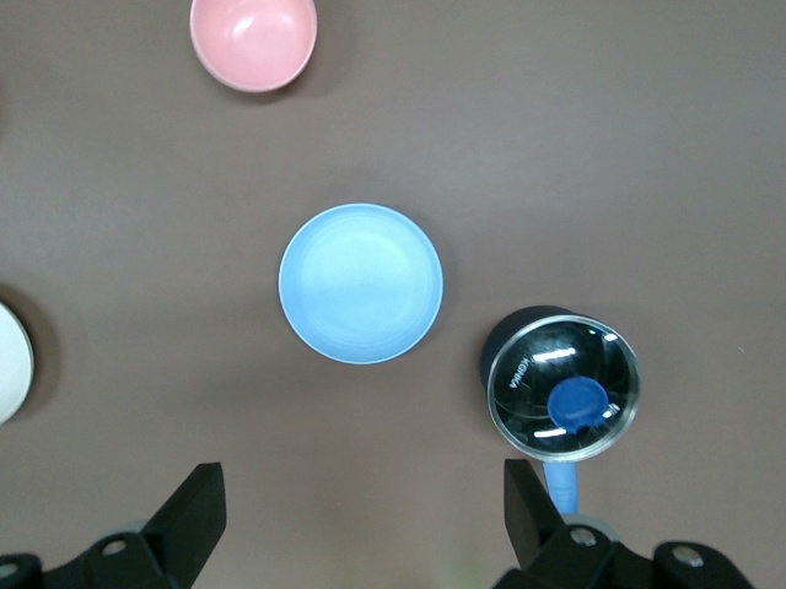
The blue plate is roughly 20.0 cm across.
